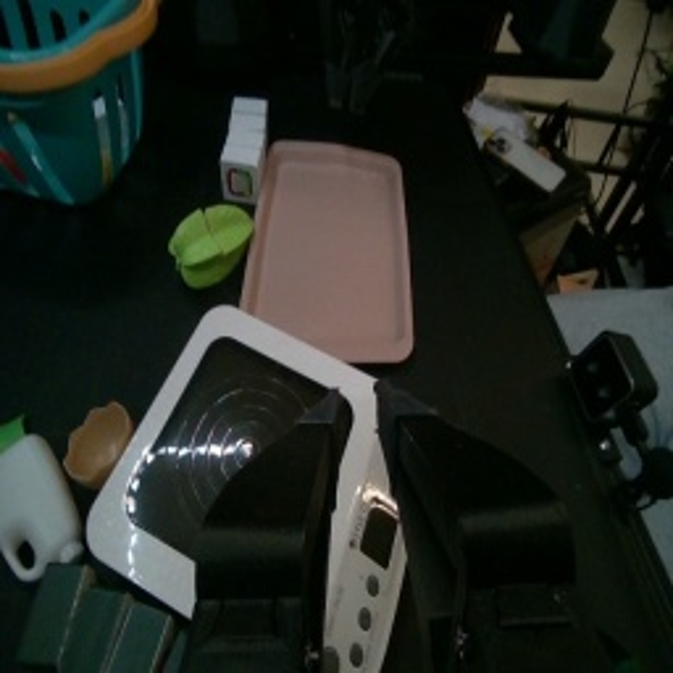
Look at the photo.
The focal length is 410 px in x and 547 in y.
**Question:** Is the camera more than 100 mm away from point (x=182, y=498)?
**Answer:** yes

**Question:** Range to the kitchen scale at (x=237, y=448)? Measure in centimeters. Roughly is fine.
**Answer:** around 26 cm

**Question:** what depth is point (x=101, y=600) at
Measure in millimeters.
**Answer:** around 213 mm

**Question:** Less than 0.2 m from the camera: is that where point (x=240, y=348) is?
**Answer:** no

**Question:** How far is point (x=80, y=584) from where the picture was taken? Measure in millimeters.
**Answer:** around 217 mm

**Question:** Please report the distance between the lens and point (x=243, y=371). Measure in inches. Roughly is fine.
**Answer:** around 11 in

